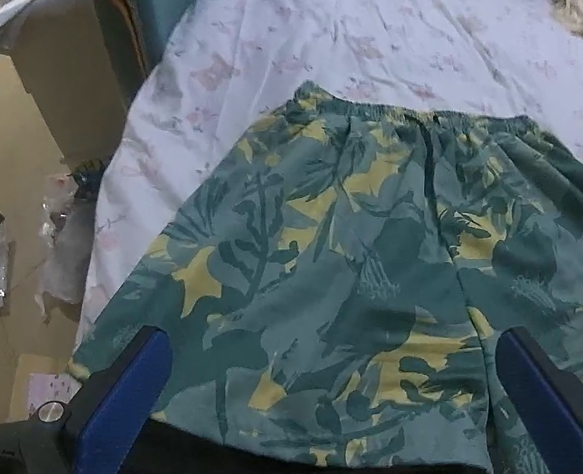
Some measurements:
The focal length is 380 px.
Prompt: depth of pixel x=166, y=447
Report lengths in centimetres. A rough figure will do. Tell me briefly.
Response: In camera coordinates, pixel x=166, y=447 has a depth of 20 cm.

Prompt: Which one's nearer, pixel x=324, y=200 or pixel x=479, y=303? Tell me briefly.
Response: Between pixel x=324, y=200 and pixel x=479, y=303, the one that comes first in depth is pixel x=479, y=303.

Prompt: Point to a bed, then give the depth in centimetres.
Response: x=393, y=7, 59 cm

